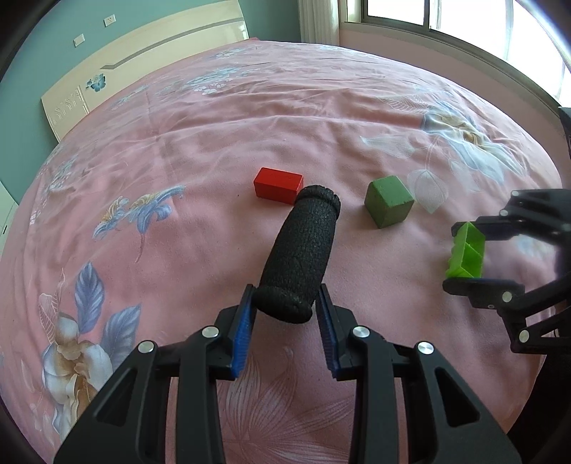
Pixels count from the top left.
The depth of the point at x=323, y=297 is 10.6 centimeters.
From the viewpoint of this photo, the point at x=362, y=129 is 24.1 centimeters away.
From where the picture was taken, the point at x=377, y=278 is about 14.0 centimeters away.
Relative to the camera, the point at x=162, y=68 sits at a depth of 104.7 centimeters.
